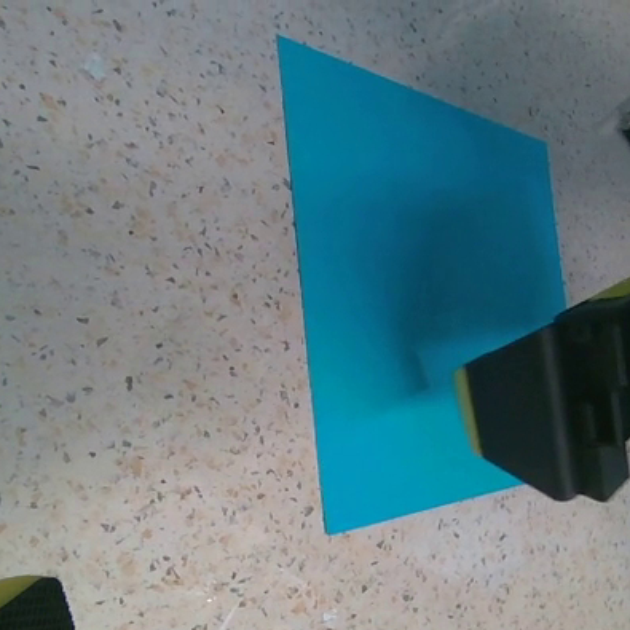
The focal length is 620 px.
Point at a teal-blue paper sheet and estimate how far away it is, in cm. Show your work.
Position in the image: (425, 200)
Edge pixels: (412, 90), (453, 501)
Apparent size = √((453 - 412)² + (501 - 90)²) = 413 px
Real size ≈ 18.9 cm
Depth = focal length × real size / apparent size = 620 × 18.9 / 413 = 28.4 cm
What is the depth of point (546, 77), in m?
0.38
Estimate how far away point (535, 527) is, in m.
0.31
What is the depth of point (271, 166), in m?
0.23
